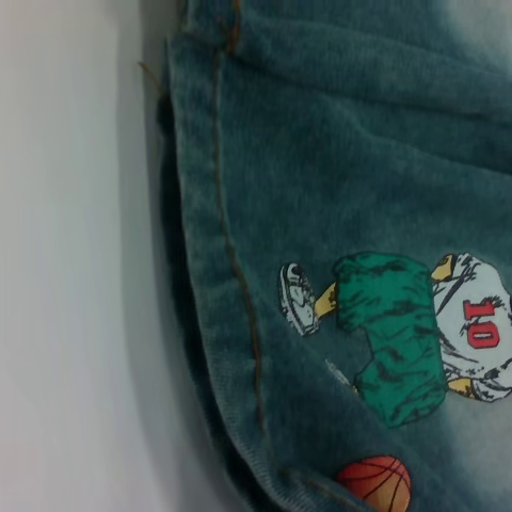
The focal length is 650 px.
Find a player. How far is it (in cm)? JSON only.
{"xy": [433, 332], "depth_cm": 24.5}
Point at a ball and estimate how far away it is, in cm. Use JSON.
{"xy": [374, 483], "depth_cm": 20.3}
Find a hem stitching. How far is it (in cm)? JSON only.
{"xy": [236, 268], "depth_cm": 18.9}
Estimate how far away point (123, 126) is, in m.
0.180
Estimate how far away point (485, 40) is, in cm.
31.2
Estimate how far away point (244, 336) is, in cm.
18.4
